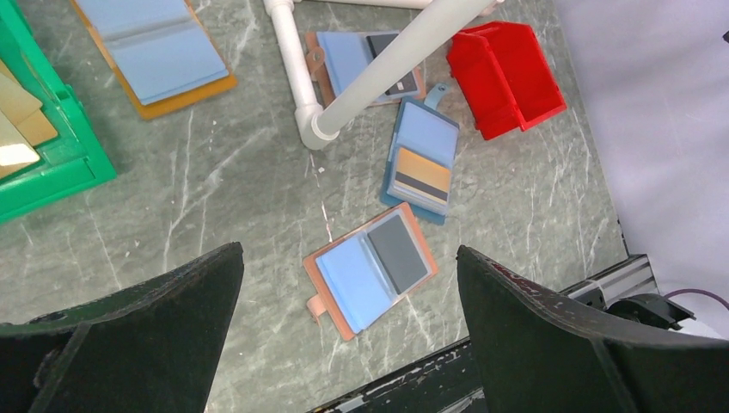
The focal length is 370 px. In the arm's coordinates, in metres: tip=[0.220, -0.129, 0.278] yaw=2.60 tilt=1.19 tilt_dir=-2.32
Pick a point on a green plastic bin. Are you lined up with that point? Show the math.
Green plastic bin: pixel (74, 167)
Going straight down, the gripper lands at: (234, 281)
Offset right in the picture: about -0.141 m
Offset up in the picture: about 0.082 m
Picture right, in the arm's axes = (cos(yaw), sin(yaw)) = (cos(2.60), sin(2.60)) = (-0.857, 0.516)
Picture up, in the arm's axes = (-sin(yaw), cos(yaw)) = (-0.516, -0.857)
Move = offset right * picture right + offset up * picture up = -0.141 * (-0.857, 0.516) + 0.082 * (-0.516, -0.857) = (0.079, -0.143) m
New position = tip + move = (0.220, -0.129) + (0.079, -0.143) = (0.299, -0.272) m
Distance to move = sqrt(0.079^2 + (-0.143)^2) = 0.163 m
Lined up (within 0.02 m)? 0.163 >= 0.02, so no
